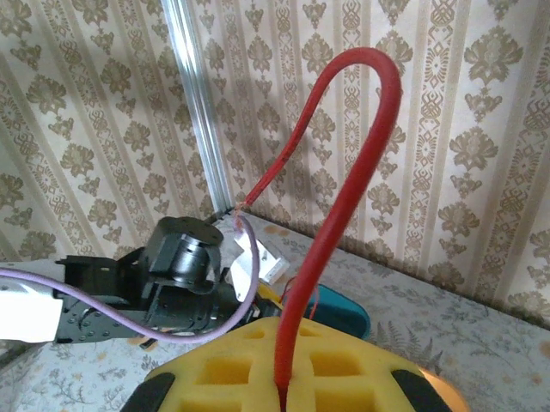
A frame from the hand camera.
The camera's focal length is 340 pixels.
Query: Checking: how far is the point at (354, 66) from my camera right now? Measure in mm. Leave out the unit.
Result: 580
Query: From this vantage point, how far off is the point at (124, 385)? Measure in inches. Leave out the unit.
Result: 22.4
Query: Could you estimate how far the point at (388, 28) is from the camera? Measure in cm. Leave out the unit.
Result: 51.6
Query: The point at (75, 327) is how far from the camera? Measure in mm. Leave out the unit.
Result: 301
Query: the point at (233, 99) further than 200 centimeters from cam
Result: no
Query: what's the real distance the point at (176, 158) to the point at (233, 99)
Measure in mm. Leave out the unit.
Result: 219
